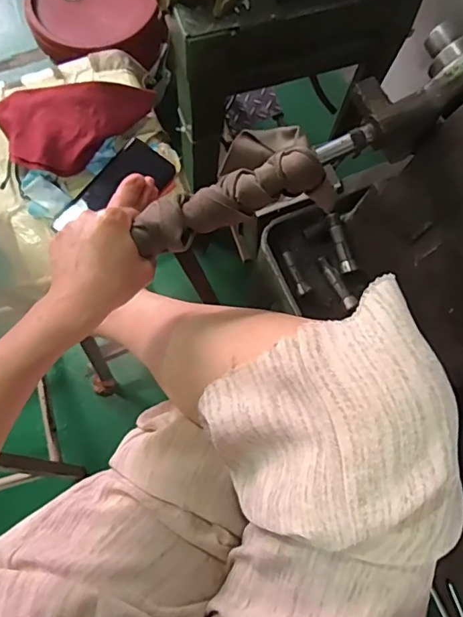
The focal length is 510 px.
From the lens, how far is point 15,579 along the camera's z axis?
1.297 ft

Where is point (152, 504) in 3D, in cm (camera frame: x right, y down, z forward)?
(-6.3, 15.7, 40.9)

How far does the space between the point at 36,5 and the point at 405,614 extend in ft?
4.18

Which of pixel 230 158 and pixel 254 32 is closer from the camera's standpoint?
pixel 230 158

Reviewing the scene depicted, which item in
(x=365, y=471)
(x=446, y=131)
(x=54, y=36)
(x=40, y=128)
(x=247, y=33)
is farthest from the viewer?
(x=54, y=36)

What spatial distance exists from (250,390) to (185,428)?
0.09m

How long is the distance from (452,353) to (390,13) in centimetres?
54.2

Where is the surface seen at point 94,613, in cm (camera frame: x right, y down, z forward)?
(-9.9, 22.1, 36.9)

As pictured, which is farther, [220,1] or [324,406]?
[220,1]

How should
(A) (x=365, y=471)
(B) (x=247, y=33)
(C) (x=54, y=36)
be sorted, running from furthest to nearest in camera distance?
1. (C) (x=54, y=36)
2. (B) (x=247, y=33)
3. (A) (x=365, y=471)

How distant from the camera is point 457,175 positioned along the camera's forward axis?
0.42 metres

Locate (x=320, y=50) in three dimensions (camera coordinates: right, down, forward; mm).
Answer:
(142, -410, 802)

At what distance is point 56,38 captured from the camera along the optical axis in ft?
3.64

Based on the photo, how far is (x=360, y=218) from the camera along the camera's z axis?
587 mm

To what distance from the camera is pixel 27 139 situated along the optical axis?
0.62m

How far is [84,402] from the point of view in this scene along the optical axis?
125.0cm

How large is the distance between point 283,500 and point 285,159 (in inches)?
10.06

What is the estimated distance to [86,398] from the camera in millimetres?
1253

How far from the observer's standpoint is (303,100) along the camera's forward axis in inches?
50.92

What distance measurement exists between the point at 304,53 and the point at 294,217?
0.34 m

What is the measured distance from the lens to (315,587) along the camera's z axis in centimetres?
33.0

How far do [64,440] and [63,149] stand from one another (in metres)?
0.81

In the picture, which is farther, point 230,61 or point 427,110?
point 230,61
